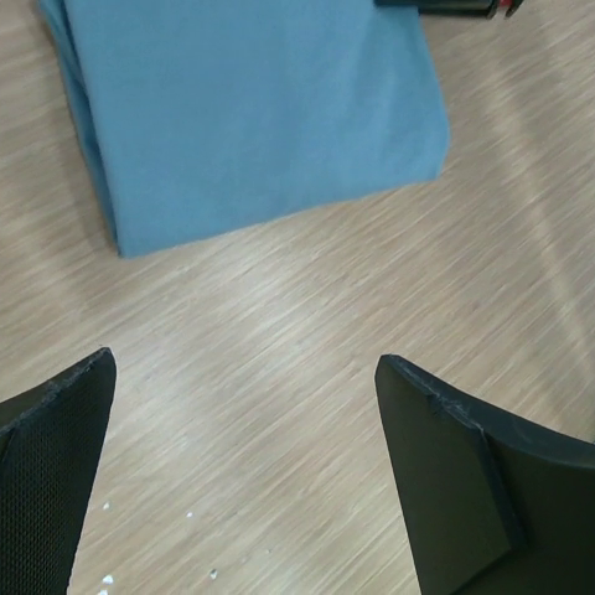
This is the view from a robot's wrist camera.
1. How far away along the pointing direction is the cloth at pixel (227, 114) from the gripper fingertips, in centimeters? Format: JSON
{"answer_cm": 19.6}
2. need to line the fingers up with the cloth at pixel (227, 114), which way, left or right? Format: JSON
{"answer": "left"}
